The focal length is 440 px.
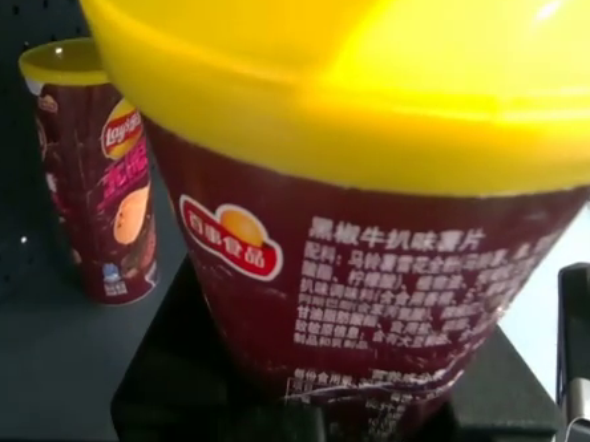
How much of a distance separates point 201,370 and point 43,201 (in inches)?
13.41

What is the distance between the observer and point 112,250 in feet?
1.050

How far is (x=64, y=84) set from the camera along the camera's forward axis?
0.243 m

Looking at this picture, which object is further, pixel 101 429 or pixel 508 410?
pixel 101 429

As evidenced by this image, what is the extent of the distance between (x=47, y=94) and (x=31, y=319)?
18.8cm

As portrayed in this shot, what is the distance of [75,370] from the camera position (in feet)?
1.022

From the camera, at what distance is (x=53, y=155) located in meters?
0.269

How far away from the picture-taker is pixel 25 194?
1.087 ft

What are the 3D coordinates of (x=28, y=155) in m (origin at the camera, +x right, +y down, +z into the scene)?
(-0.205, -0.050, 0.323)

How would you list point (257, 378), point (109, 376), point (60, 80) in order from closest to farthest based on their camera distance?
point (257, 378) → point (60, 80) → point (109, 376)

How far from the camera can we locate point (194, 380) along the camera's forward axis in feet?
0.234

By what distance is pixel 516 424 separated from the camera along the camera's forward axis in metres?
0.069

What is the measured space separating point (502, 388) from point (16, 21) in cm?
34.4

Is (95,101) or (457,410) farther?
(95,101)

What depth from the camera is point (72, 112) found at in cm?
25.2

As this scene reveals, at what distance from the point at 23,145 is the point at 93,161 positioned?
89 millimetres

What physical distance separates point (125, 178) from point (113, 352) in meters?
0.137

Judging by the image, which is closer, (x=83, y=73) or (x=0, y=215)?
(x=83, y=73)

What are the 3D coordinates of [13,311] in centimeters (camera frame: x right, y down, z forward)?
(-22.6, 7.2, 33.6)

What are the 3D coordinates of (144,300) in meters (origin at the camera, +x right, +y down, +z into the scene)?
(-0.132, 0.070, 0.375)

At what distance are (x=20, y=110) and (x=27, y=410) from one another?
21.1 cm

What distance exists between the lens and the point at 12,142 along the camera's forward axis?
306 millimetres

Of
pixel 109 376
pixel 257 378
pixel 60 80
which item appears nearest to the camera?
pixel 257 378
